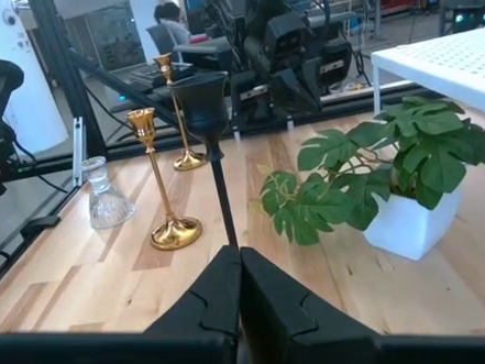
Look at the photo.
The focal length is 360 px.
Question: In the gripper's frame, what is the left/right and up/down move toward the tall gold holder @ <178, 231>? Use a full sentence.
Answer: The in-plane displacement from the gripper axis to the tall gold holder @ <178, 231> amounts to 4.6 cm left and 13.3 cm down.

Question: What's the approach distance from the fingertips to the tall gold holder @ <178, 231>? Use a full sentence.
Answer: The approach-axis offset between the TCP and the tall gold holder @ <178, 231> is 30.0 cm.

